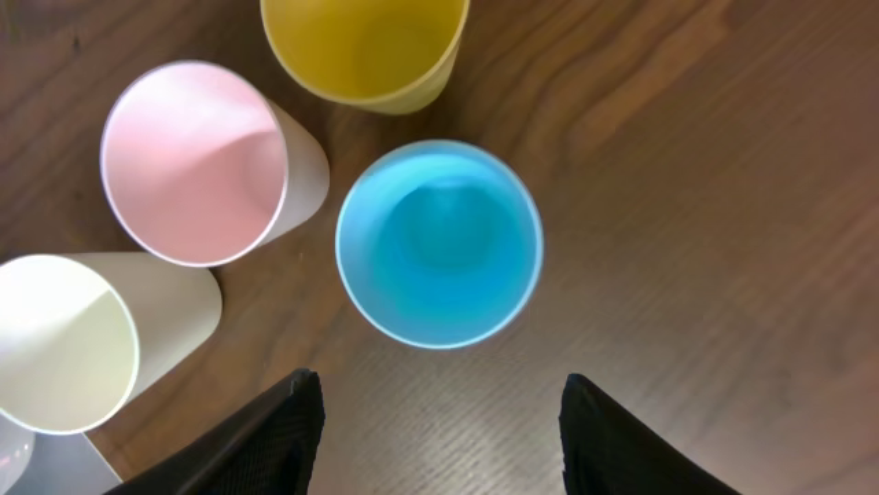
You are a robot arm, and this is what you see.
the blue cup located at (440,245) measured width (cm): 8
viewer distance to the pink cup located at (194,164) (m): 0.21
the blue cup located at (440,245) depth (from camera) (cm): 24
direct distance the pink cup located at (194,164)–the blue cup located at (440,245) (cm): 13
